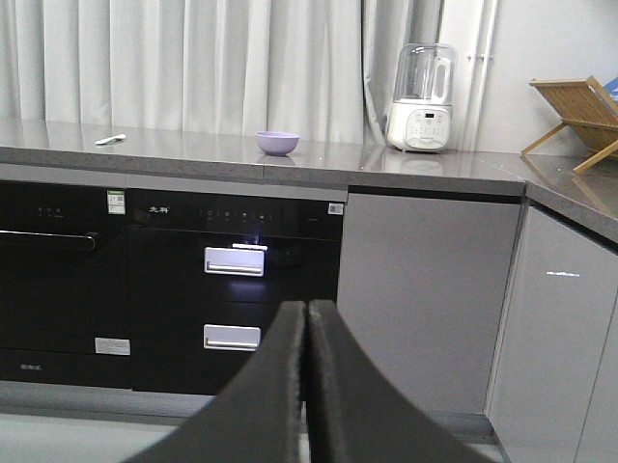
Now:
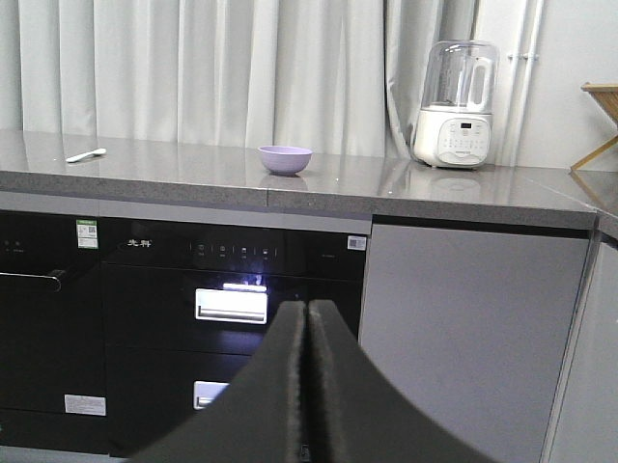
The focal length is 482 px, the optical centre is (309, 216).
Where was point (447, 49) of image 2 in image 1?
[414, 51]
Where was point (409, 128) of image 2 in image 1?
[384, 119]
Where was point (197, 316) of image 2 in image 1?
[206, 270]
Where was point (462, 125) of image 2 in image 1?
[426, 115]
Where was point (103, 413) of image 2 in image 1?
[128, 353]
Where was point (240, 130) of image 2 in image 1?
[238, 120]
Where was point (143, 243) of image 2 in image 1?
[162, 210]
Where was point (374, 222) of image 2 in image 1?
[349, 191]
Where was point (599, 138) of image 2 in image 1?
[545, 126]
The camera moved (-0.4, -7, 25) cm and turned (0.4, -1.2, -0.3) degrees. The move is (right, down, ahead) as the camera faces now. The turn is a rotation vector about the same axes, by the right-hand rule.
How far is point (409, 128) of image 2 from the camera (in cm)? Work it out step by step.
Match in image 1: (384, 119)
Lens distortion: small
Corrected for the turn = (384, 119) rotated by (-0.4, 1.2, 0.3) degrees = (395, 123)
Parallax in x = 395 - 409 = -14 px
Pixels from centre = 395 - 309 = 86 px
Depth = (focal length * move right - pixels from centre * move ahead) / parallax = (482 * (-0.4) - 86 * 25) / (-14) = (-192.8 - 2150) / (-14) = -2342.8 / (-14) = 167.3 cm
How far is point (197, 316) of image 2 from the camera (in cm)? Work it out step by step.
Match in image 1: (206, 270)
Lens distortion: small
Corrected for the turn = (206, 270) rotated by (-0.4, 1.2, 0.3) degrees = (216, 273)
Parallax in y = 273 - 316 = -43 px
Pixels from centre = 273 - 216 = 57 px
Depth = (focal length * move down - pixels from centre * move ahead) / parallax = (482 * (-7) - 57 * 25) / (-43) = (-3374 - 1425) / (-43) = -4799 / (-43) = 111.6 cm
